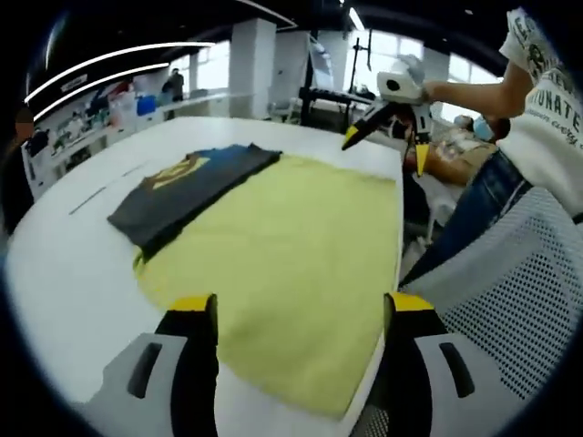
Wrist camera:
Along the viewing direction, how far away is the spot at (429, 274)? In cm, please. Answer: 14.8
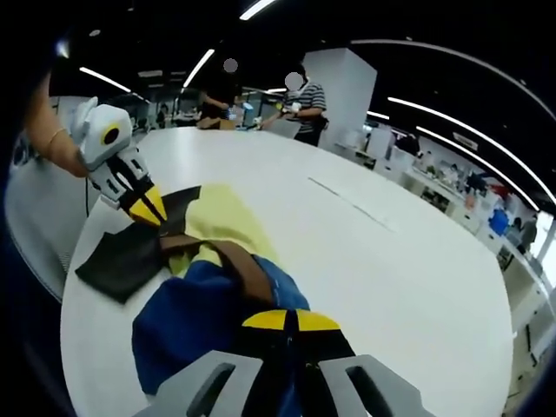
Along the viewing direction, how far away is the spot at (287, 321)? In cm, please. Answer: 9.2
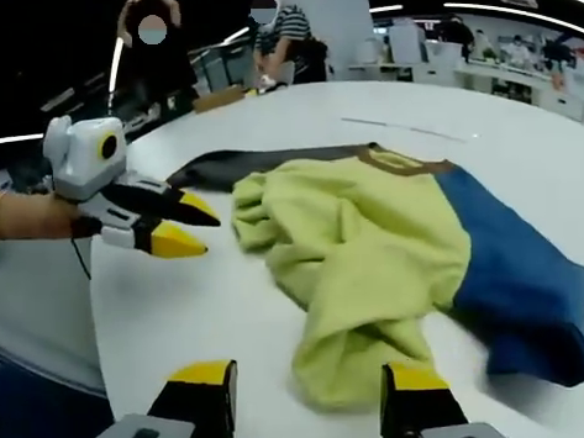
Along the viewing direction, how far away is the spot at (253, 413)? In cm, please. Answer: 12.3
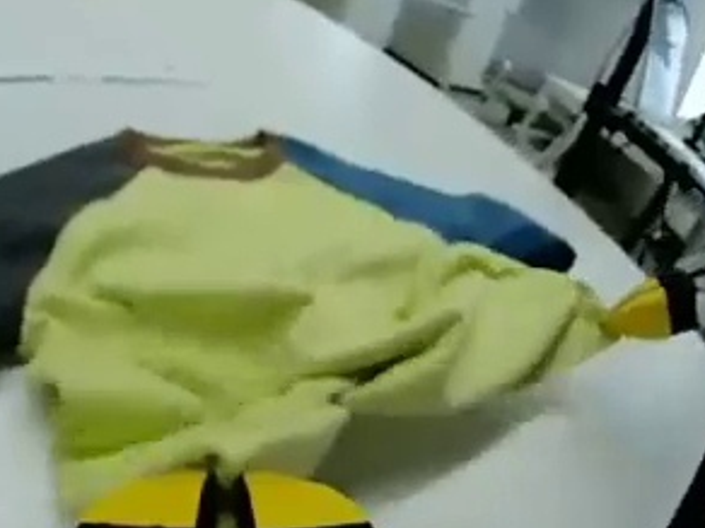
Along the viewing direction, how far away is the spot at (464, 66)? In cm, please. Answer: 374.4
